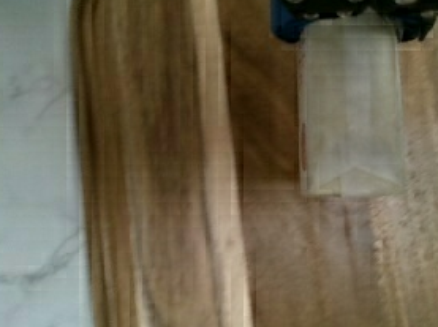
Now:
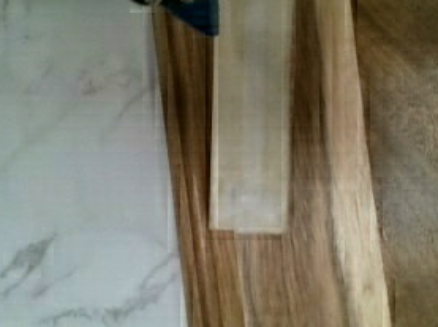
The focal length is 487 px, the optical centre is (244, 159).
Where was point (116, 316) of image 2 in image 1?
[31, 281]
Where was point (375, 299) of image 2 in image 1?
[235, 252]
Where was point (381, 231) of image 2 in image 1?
[240, 200]
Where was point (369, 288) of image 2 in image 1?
[231, 243]
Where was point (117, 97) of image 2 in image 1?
[39, 99]
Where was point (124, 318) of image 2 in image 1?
[38, 282]
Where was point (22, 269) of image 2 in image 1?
out of view
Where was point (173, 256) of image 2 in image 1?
[81, 229]
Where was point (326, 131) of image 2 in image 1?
[200, 125]
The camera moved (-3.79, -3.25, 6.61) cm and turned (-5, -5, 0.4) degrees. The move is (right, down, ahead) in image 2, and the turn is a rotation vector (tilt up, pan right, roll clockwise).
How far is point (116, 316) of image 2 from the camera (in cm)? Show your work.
In image 1: (31, 281)
Lens distortion: small
Without the rotation = (31, 281) rotated by (5, 5, -0.4) degrees = (84, 235)
Shift in y = 235 - 316 = -81 px
Pixels from centre = 235 - 159 = 76 px
Depth = (focal length × move down - pixels from centre × move ahead) / shift = (487 × (-3.25) - 76 × 6.61) / (-81) = (-1582.75 - 502.36) / (-81) = -2085.11 / (-81) = 25.7 cm
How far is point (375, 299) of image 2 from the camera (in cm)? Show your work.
In image 1: (235, 252)
Lens distortion: small
Without the rotation = (235, 252) rotated by (5, 5, -0.4) degrees = (278, 209)
Shift in x = 278 - 375 = -97 px
Pixels from centre = 278 - 244 = 34 px
Depth = (focal length × move right - pixels from centre × move ahead) / shift = (487 × (-3.79) - 34 × 6.61) / (-97) = (-1845.73 - 224.74) / (-97) = -2070.47 / (-97) = 21.3 cm
